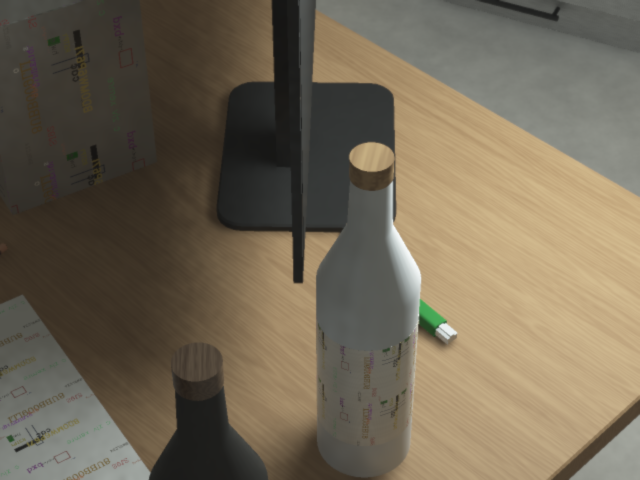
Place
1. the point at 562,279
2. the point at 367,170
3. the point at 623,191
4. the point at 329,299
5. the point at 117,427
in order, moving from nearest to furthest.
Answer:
1. the point at 367,170
2. the point at 329,299
3. the point at 117,427
4. the point at 562,279
5. the point at 623,191

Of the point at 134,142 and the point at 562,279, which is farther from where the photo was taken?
the point at 134,142

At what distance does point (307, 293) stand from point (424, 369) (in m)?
0.135

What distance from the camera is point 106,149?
1372mm

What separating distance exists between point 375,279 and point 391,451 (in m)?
0.187

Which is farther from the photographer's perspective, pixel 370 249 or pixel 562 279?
pixel 562 279

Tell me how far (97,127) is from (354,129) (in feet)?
0.849

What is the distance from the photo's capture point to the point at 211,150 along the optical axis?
143.0 cm

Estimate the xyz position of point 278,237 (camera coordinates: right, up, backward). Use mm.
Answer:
(-39, 2, -1339)

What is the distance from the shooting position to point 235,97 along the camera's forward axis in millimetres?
1475

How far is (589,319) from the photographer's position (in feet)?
4.141

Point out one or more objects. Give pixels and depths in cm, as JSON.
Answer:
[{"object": "bottle", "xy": [366, 328], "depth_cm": 101.9}, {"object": "monitor", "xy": [267, 150], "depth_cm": 141.4}]

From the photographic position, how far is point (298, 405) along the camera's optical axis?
3.913ft

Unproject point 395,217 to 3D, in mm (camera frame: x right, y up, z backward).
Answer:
(71, 21, -1354)

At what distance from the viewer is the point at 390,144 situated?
142.0 cm

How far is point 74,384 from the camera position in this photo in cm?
121.0

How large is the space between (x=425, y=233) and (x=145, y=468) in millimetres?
361

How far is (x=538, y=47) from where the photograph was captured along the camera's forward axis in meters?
2.564
